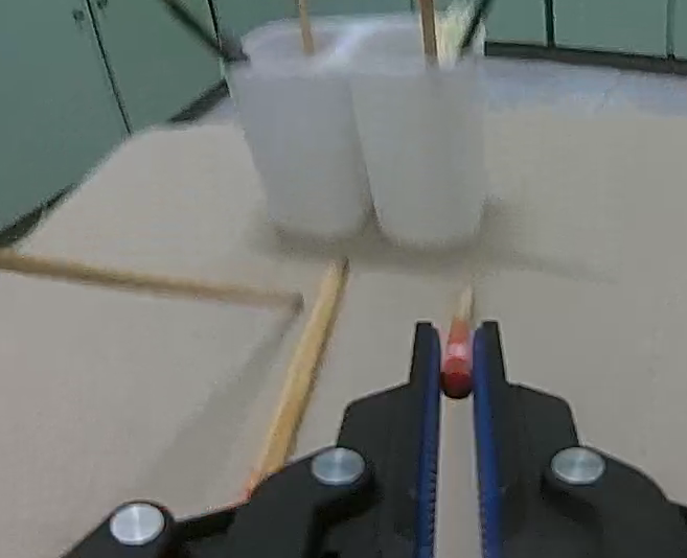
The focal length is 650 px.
how far away is point 414,116 from the camera in this shot
Use centimetres.
Answer: 33.0 cm
What margin of depth does point 216,94 have over point 522,312? Use centimetres.
Answer: 169.8 cm
How far are point 559,557 and point 362,488 from each other? Use centimetres.
Answer: 2.7 cm
Estimate the true distance between point 522,312 and point 216,94. Use centimetres.
Answer: 187.9 cm
